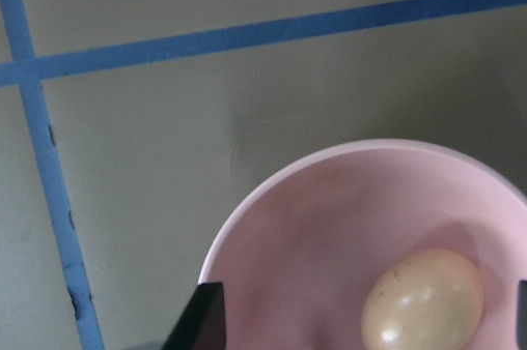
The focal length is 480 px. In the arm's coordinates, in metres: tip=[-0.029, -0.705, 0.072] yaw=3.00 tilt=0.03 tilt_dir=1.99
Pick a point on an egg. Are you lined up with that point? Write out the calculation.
Egg: pixel (423, 305)
Going straight down, the gripper lands at: (356, 235)
Gap right in the picture ~ 0.025 m
Gap up in the picture ~ -0.021 m
Picture right, in the arm's axes = (cos(yaw), sin(yaw)) = (cos(3.00), sin(3.00)) = (-0.990, 0.141)
Picture up, in the arm's axes = (-sin(yaw), cos(yaw)) = (-0.141, -0.990)
Move = gap right * picture right + gap up * picture up = 0.025 * (-0.990, 0.141) + (-0.021) * (-0.141, -0.990) = (-0.022, 0.024) m
Goal = tip + move = (-0.029, -0.705) + (-0.022, 0.024) = (-0.051, -0.681) m
Length of the move = sqrt((-0.022)**2 + 0.024**2) = 0.033 m
Lined up (within 0.02 m)? 0.033 >= 0.02, so no
